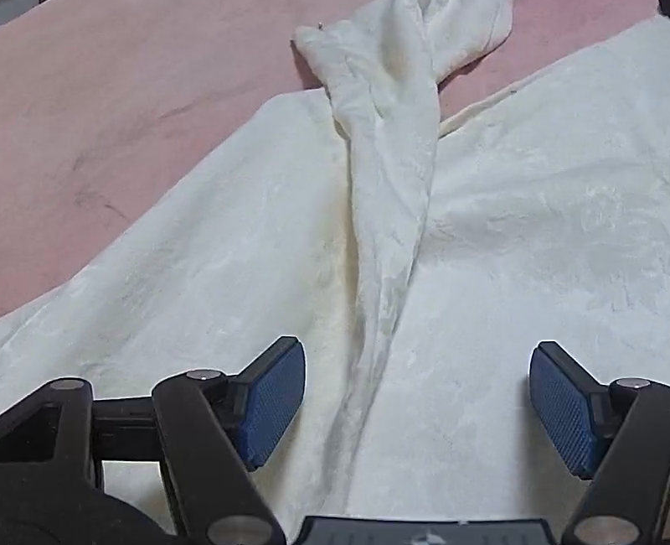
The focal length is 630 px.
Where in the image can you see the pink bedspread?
(15, 146)

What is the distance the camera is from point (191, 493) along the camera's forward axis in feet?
0.242

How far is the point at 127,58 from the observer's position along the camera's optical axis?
0.362m

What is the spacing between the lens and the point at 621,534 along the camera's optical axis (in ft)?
0.199

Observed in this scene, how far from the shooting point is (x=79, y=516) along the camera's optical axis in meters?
0.065

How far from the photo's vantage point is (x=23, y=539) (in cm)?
6.0

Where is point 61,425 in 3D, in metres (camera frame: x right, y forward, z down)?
(-0.043, 0.088, 0.024)

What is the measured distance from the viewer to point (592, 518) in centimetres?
6.4

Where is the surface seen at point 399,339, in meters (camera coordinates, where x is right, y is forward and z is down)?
(0.017, 0.168, 0.018)

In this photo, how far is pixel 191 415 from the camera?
92mm

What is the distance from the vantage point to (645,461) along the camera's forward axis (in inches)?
2.88
